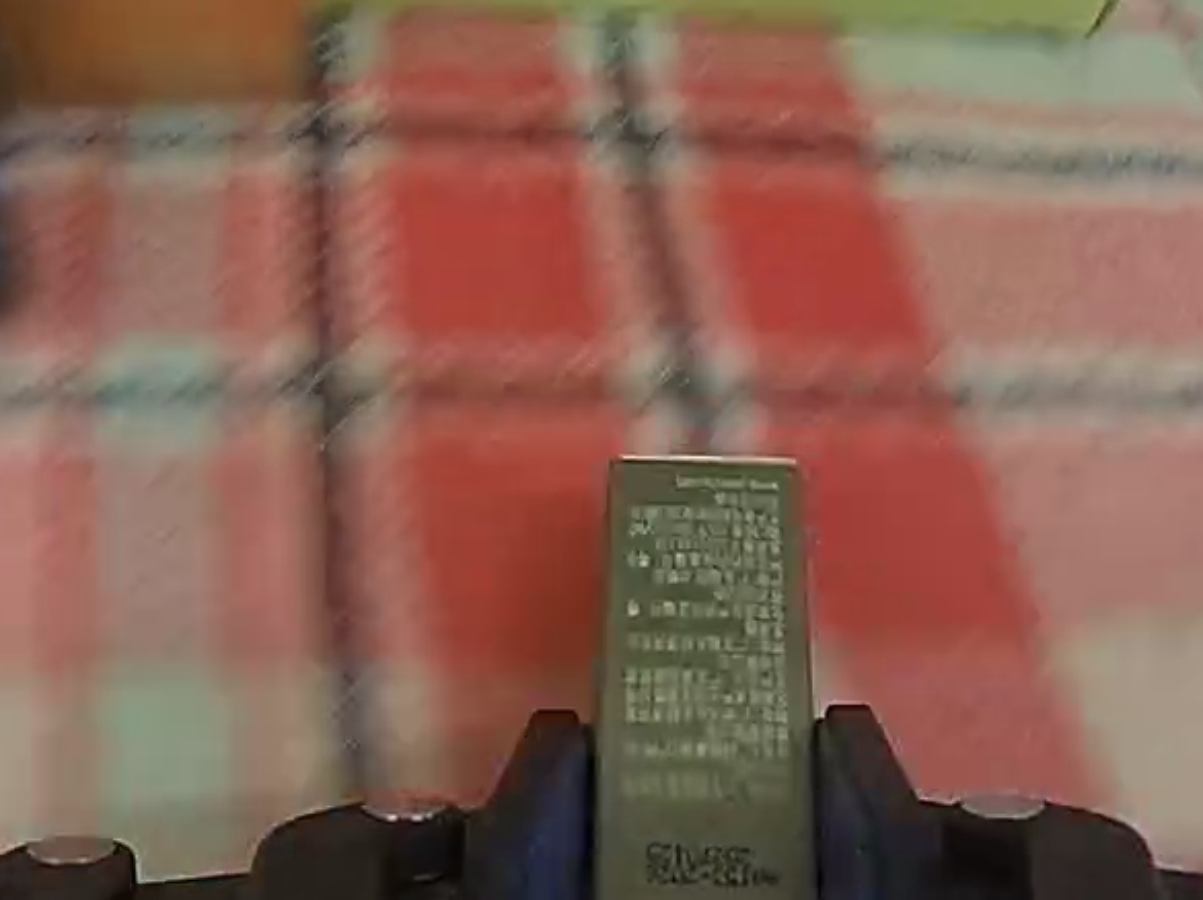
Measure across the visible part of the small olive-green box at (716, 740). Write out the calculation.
Real size ≈ 2.0 cm
Opposite edges: (590, 738), (811, 742)
Size in the image = √((811 - 590)² + (742 - 738)²) = 221 px
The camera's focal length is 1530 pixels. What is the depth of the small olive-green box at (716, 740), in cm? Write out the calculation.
Depth = focal length · real size / size in the image = 1530 · 2.0 / 221 = 13.8 cm
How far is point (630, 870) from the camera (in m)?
0.124
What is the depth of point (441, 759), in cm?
16.7
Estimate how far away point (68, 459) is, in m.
0.180
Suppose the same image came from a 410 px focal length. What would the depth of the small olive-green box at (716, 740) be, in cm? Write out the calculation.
Depth = focal length · real size / size in the image = 410 · 2.0 / 221 = 3.7 cm
